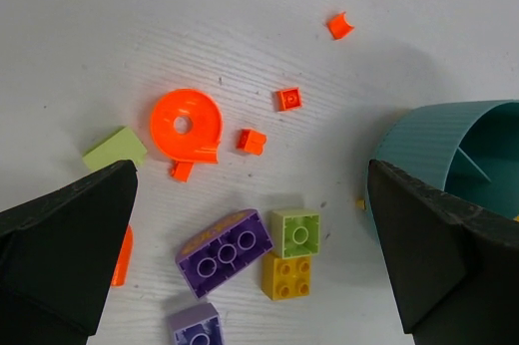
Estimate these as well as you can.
Hey, can you tell me if the yellow brick located at [286, 275] is narrower than 2 centimeters? (yes/no) -> no
if the fingers only open to 6 centimeters, is the purple brick located at [236, 240] narrow enough for them? (yes/no) -> yes
